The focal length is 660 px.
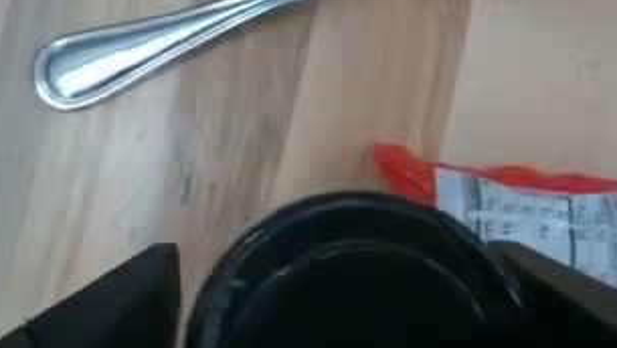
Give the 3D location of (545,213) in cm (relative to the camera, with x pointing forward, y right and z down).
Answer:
(16.6, 5.9, 1.0)

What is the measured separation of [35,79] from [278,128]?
7.2cm

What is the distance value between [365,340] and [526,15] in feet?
0.47

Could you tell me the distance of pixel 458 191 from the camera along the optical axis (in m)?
0.17

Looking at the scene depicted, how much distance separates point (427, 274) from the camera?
0.281 feet

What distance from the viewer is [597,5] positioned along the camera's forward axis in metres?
0.20

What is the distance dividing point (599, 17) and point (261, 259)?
155 mm

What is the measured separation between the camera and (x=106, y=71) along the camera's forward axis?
189 mm

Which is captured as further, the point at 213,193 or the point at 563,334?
the point at 213,193

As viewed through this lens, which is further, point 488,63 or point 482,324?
point 488,63

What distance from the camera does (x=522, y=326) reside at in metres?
0.09

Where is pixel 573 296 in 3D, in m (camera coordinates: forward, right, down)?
(0.085, 0.034, 0.016)

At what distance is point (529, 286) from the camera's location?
0.09 meters

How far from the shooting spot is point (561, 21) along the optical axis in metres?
0.20

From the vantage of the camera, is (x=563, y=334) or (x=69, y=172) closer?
(x=563, y=334)

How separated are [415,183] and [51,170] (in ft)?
0.34

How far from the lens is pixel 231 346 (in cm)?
8.5
